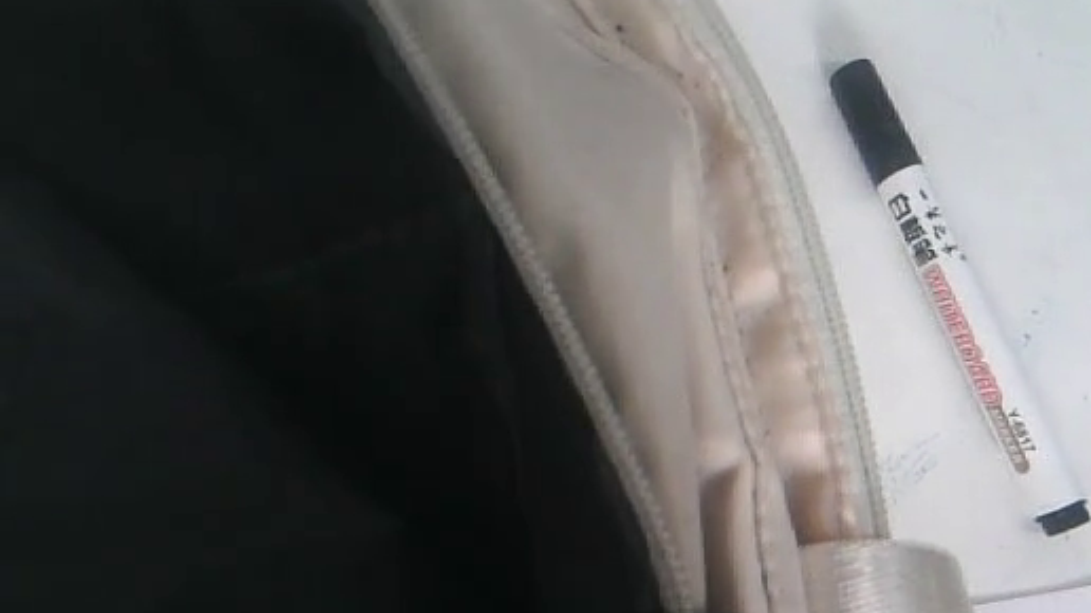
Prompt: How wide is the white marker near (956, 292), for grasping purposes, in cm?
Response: 1.3

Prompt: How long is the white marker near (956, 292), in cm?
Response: 13.5

